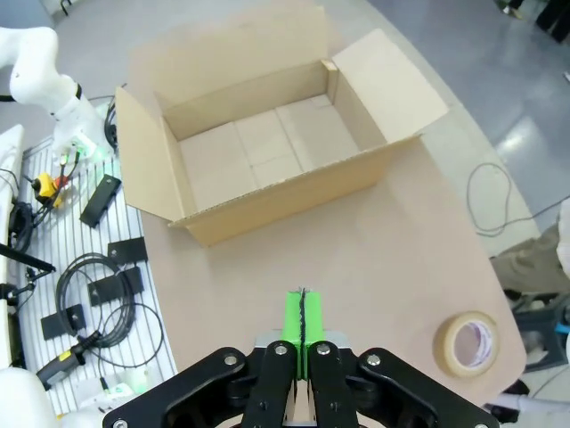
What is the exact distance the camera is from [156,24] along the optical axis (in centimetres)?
224.6

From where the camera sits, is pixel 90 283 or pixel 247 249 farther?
pixel 90 283

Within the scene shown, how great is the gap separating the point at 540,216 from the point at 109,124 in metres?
2.118

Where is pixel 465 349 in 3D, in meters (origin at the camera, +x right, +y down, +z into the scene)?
(0.311, 0.220, 0.471)

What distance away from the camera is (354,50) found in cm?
56.2

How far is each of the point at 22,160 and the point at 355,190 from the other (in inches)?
43.84

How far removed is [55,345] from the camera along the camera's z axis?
635 millimetres

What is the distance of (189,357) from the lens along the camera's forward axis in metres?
0.498

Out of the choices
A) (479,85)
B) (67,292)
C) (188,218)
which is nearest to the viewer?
(188,218)

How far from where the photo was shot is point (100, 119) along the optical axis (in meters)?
0.820

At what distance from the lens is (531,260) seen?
0.889 meters

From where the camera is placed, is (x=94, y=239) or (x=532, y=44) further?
(x=532, y=44)

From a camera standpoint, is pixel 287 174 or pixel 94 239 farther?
pixel 94 239

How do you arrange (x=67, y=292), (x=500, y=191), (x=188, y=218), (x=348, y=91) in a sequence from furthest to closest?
(x=500, y=191) → (x=67, y=292) → (x=348, y=91) → (x=188, y=218)

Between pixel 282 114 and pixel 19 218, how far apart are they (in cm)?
82.3

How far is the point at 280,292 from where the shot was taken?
53.5cm

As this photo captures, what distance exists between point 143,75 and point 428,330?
89.1cm

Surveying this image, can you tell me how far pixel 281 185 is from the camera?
0.454 metres

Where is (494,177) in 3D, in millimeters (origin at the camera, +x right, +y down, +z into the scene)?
(1187, -249, 1564)

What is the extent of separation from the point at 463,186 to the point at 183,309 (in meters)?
1.559

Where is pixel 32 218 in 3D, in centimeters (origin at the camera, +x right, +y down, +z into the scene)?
(-72.8, -0.8, 72.7)

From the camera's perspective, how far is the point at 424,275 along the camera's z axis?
20.94 inches

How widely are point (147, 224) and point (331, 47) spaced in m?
0.619
